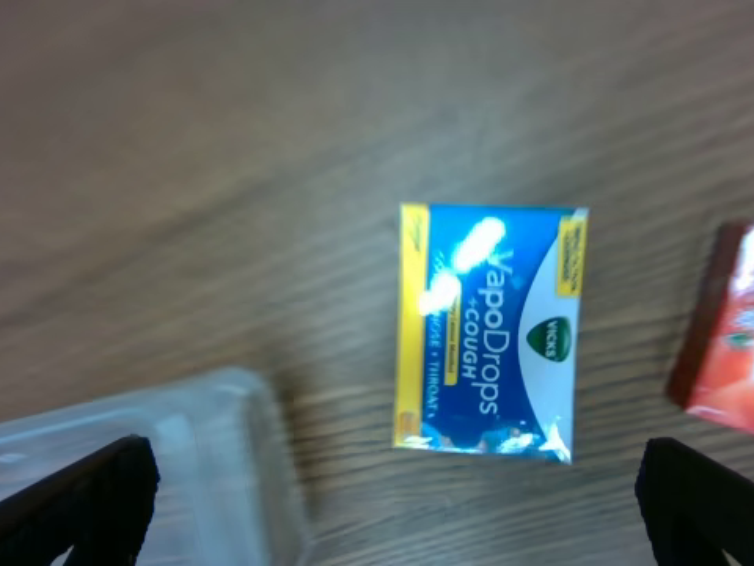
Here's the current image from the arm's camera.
Q: Would a person facing the camera need to reach to their left to get the container at (228,516)? Answer in JSON.
A: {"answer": "no"}
Q: If a hand at the photo's centre retreats from the container at (228,516), does it go left or right? Answer in JSON.
A: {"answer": "right"}
